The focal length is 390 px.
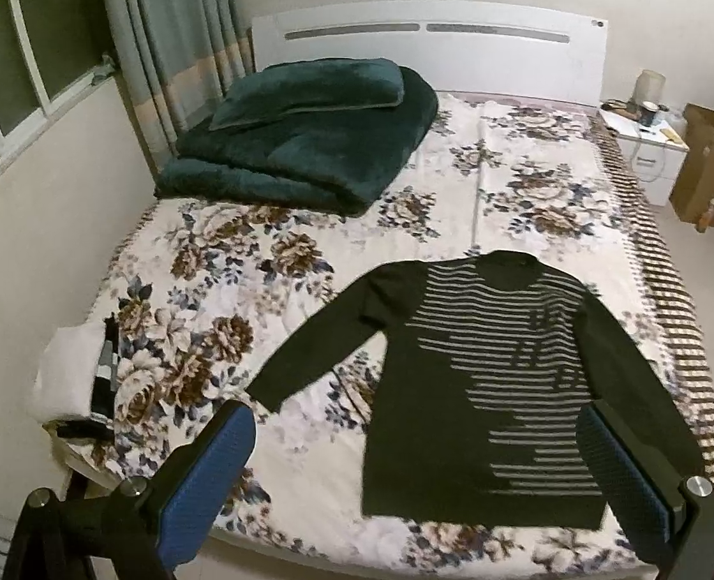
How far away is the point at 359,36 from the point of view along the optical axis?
1.692 metres

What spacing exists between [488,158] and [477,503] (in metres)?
1.105

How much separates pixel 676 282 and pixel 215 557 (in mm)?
1614

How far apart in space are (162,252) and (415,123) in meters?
0.962

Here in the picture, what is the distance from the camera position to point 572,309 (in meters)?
0.818

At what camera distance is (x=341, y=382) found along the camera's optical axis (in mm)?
809

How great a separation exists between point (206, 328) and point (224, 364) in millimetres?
125

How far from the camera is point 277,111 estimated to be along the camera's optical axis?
1.260 meters

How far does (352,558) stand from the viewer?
62.0 centimetres

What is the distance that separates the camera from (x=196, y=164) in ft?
4.202

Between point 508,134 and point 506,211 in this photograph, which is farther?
point 508,134

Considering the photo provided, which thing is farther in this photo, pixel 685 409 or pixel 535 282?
pixel 535 282

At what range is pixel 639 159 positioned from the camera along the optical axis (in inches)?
58.75

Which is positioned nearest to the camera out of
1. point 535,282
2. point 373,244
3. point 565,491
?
point 565,491

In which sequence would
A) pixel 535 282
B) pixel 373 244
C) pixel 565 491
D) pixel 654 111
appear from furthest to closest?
pixel 654 111 > pixel 373 244 > pixel 535 282 > pixel 565 491

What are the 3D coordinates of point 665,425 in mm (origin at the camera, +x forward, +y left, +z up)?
(605, -641, -295)

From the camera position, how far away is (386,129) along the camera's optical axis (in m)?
1.218

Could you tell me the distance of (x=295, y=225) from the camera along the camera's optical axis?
3.753ft

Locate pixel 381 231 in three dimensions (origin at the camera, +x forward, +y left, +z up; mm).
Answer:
(1090, -66, 162)

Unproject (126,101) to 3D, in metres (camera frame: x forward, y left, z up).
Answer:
(1.310, 1.010, 0.777)

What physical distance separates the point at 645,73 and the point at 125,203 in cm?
257.9

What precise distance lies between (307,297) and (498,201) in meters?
0.634

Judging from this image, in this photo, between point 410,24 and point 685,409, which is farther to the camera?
point 410,24
